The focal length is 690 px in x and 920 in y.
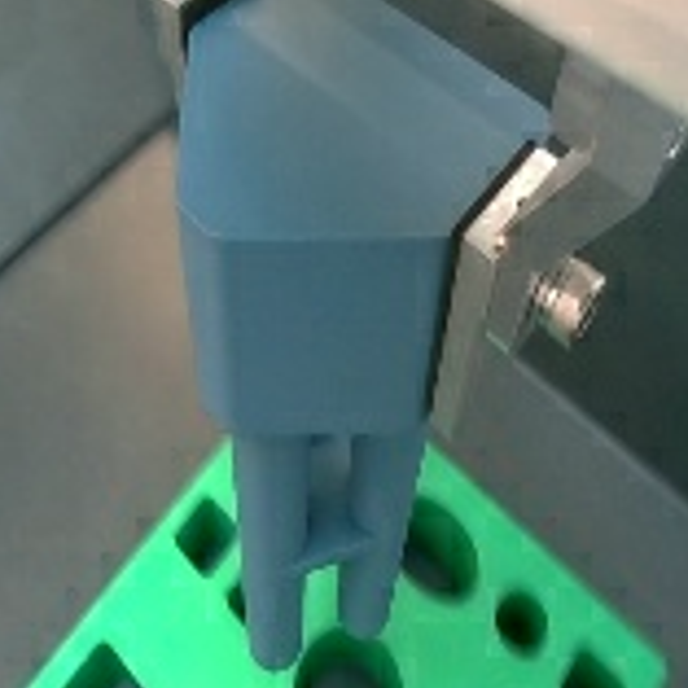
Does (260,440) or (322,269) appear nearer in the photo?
(322,269)

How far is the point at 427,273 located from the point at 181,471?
1.101 ft

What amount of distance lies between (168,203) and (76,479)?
0.186 meters

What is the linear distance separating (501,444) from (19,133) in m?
0.382

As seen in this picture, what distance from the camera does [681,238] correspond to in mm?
364

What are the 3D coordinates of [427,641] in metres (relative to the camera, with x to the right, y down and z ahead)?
(0.041, 0.111, 0.336)

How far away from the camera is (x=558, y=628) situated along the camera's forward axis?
34.2 centimetres

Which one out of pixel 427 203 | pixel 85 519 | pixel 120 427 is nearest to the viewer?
pixel 427 203

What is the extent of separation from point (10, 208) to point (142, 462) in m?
0.190

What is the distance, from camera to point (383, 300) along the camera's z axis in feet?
0.411

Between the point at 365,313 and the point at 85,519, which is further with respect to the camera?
the point at 85,519

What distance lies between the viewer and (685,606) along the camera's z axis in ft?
1.327

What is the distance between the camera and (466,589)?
1.219 feet

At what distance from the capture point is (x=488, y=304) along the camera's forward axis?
0.119 meters

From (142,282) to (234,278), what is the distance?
1.301 feet

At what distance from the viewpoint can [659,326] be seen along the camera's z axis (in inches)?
15.56

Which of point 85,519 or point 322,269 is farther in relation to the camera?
point 85,519

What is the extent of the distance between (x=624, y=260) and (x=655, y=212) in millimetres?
30

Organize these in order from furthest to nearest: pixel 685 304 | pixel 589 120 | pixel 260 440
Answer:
pixel 685 304 → pixel 260 440 → pixel 589 120

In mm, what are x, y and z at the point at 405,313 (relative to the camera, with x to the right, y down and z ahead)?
(11, -4, 127)

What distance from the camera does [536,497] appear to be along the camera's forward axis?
1.418 feet

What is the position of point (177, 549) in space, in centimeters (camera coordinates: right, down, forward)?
(-8.8, 8.2, 35.1)

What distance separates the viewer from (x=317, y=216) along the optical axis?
11.9 centimetres
